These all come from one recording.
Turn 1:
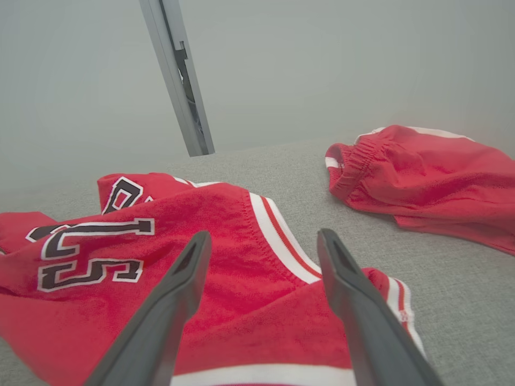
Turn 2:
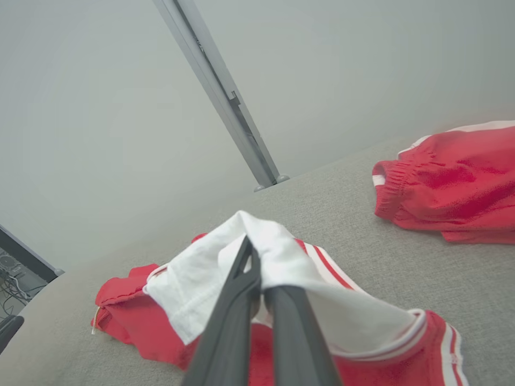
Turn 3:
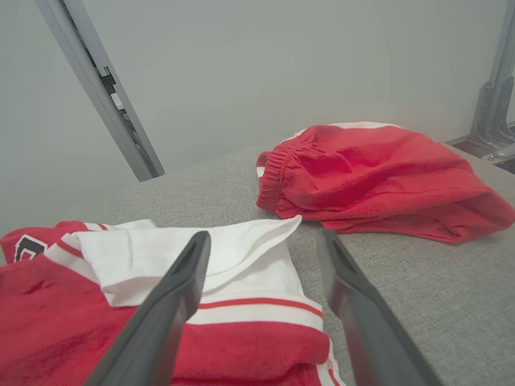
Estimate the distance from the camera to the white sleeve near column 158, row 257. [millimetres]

around 144 millimetres

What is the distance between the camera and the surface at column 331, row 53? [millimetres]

around 619 millimetres

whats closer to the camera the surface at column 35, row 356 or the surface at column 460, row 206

the surface at column 35, row 356

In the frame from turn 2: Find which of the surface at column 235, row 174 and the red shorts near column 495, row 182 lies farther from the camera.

the surface at column 235, row 174

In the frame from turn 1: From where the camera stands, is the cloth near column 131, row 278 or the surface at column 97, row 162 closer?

the cloth near column 131, row 278

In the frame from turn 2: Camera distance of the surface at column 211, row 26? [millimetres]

around 595 millimetres

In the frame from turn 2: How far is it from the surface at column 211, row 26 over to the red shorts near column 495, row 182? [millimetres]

around 599 millimetres

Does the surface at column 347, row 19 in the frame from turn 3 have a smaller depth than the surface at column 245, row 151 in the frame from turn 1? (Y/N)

N

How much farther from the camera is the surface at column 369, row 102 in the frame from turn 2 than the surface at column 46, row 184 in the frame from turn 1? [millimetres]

236 millimetres

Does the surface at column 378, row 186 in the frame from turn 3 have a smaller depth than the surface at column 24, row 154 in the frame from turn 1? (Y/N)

Y

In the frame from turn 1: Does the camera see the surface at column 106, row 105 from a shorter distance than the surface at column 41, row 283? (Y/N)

N

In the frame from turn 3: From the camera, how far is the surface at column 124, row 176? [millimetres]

around 659 millimetres

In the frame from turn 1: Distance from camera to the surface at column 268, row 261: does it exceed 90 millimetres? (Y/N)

Y

